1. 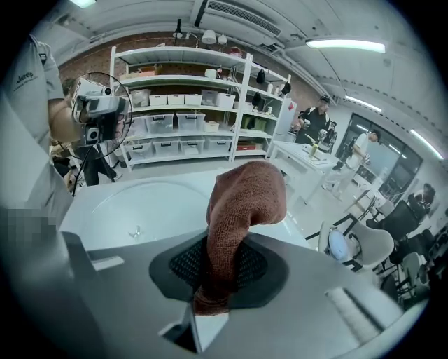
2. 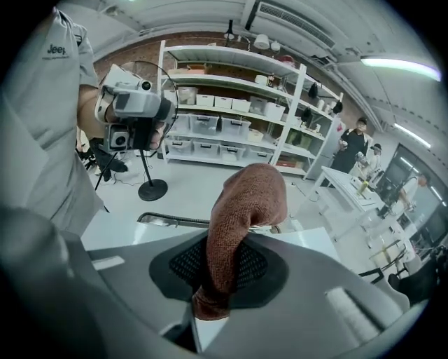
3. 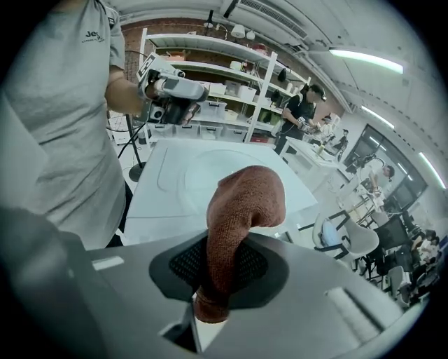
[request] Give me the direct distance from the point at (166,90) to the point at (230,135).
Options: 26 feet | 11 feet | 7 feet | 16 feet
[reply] 7 feet
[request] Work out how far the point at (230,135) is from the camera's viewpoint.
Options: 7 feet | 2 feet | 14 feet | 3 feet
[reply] 7 feet
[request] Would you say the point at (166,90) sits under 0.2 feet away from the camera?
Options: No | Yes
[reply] No
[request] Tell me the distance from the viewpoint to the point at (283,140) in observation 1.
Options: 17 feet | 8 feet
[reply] 8 feet
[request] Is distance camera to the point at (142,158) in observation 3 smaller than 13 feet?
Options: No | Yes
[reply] Yes
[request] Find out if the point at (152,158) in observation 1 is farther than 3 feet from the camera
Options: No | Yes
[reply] Yes
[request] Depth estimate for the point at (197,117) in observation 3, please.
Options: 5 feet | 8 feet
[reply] 5 feet
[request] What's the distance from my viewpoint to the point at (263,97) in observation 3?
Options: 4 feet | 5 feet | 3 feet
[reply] 5 feet
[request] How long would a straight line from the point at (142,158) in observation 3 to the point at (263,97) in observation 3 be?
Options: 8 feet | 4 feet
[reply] 8 feet
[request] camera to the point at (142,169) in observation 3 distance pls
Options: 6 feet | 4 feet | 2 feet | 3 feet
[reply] 4 feet
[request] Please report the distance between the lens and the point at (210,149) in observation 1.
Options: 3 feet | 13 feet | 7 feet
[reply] 7 feet
